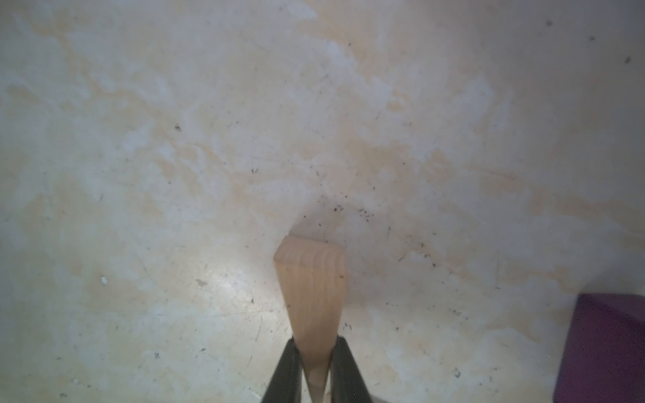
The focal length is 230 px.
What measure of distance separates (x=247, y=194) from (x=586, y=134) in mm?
135

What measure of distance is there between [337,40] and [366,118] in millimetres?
28

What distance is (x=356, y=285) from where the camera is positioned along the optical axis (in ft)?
0.34

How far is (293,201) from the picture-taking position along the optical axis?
97 millimetres

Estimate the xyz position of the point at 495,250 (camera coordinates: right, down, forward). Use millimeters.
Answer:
(76, 17, 97)

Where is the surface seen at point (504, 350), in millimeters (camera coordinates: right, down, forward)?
(88, 63, 106)

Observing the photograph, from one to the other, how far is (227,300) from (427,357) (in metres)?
0.10

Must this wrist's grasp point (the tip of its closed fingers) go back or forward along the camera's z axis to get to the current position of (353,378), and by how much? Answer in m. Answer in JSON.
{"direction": "back", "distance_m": 0.026}

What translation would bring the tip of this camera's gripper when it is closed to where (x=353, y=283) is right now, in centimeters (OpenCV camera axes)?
(1.5, -1.8, 0.7)

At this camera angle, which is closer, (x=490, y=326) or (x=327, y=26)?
(x=327, y=26)

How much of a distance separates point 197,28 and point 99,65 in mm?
43

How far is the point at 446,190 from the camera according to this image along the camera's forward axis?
0.09 metres

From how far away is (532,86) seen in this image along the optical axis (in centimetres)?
8.4

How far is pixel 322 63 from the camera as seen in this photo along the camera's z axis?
0.281ft

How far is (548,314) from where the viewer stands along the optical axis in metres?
0.10

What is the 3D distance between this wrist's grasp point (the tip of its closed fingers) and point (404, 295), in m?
0.04

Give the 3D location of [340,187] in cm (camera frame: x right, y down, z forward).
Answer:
(0.9, -0.8, 9.5)

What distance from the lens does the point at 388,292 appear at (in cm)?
10.3

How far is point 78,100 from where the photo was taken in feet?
0.30

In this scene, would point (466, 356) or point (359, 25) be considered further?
point (466, 356)

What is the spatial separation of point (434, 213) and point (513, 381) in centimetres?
9.0

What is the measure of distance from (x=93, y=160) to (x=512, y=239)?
0.598 feet

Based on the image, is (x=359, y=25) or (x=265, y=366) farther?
(x=265, y=366)

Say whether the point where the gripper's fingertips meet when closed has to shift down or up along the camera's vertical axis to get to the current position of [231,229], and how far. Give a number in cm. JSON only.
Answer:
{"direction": "up", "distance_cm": 4.1}

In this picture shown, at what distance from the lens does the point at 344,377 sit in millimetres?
69
